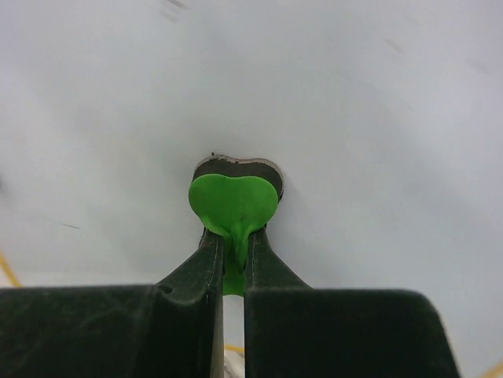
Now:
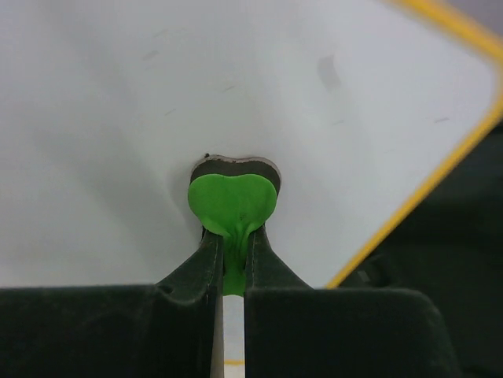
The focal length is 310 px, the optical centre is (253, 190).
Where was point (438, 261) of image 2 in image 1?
out of view
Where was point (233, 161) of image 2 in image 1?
moved
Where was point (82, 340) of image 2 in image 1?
on the gripper
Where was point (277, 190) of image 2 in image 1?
moved
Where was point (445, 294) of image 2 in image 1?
out of view
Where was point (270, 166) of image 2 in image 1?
moved
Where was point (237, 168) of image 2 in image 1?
moved
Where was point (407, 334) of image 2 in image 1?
on the gripper
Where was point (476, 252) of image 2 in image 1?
out of view
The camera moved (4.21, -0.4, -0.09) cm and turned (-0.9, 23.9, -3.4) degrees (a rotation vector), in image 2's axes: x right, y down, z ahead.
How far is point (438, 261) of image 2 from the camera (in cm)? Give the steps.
In image 1: out of view, so can't triangulate
Depth by eye ≈ 18.6 cm
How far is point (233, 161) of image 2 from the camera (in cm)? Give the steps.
In image 1: it moved, so can't triangulate
Depth by eye ≈ 12.0 cm
